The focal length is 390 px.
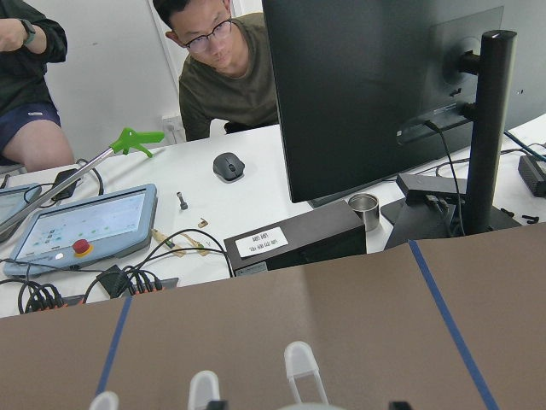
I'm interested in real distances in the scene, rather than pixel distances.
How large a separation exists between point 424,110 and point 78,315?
0.569 m

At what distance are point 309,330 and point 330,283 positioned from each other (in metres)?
0.075

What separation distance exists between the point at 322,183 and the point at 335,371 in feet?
0.907

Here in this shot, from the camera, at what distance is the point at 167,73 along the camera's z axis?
227.9 cm

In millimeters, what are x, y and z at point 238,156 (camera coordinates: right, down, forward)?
(-94, -124, 1046)

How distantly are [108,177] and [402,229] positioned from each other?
0.795 meters

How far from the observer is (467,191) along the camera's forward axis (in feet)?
1.971

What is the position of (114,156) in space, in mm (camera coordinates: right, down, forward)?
(-472, -139, 1169)

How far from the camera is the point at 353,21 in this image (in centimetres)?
46.8

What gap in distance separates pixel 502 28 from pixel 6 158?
149.5cm

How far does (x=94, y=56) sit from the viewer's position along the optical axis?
2.201m

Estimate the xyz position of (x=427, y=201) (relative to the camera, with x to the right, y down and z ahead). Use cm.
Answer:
(26.9, -0.4, 69.0)

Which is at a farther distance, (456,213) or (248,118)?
(248,118)

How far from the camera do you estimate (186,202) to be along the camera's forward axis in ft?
2.997

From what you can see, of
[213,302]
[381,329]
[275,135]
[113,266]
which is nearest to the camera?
[381,329]

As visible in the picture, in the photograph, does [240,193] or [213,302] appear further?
[240,193]

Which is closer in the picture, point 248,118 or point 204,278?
point 204,278

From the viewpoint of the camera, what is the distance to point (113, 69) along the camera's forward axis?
2248mm

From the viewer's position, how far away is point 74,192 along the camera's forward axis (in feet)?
3.433

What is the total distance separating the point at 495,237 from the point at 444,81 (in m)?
0.226

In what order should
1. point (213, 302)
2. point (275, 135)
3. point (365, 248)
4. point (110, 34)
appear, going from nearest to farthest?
point (213, 302), point (365, 248), point (275, 135), point (110, 34)

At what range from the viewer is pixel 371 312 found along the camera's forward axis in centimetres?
46.3

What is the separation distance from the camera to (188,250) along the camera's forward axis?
0.772 metres
